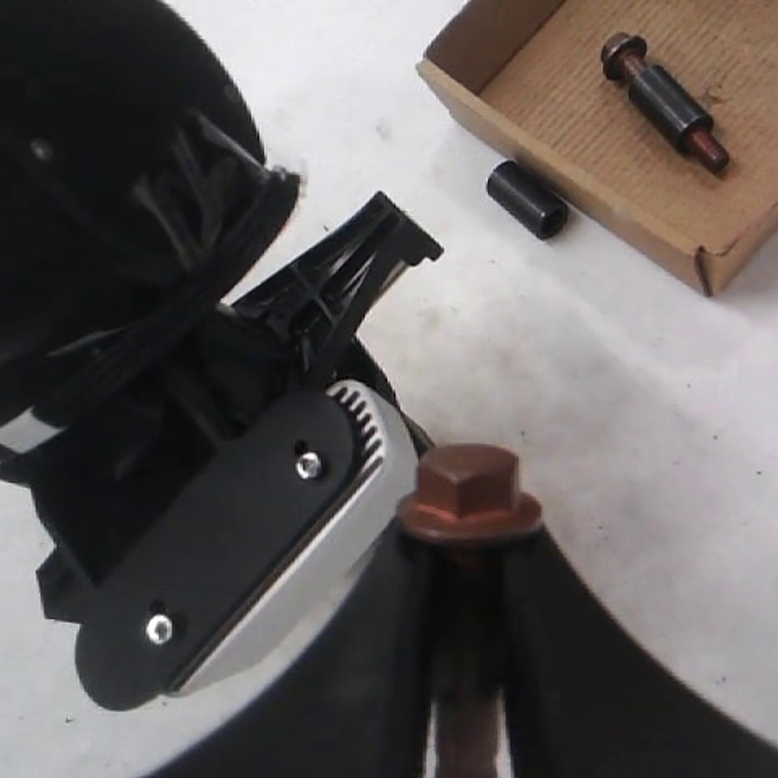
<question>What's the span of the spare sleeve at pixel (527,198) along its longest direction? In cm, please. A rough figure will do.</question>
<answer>4 centimetres</answer>
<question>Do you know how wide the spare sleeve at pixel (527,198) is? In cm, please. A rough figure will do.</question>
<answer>2 centimetres</answer>
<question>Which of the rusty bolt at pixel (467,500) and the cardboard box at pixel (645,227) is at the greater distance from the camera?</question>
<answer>The cardboard box</answer>
